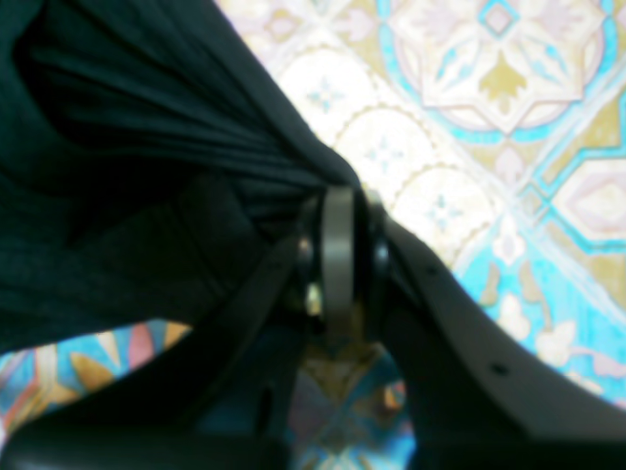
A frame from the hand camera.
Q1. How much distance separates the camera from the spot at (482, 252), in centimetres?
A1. 11.9

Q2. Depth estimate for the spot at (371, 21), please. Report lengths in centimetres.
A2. 12.1

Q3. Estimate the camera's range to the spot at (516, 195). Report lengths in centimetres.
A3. 11.9

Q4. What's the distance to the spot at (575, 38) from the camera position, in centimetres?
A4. 11.9

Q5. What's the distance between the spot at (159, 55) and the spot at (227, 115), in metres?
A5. 0.026

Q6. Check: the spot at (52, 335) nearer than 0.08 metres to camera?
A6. No.

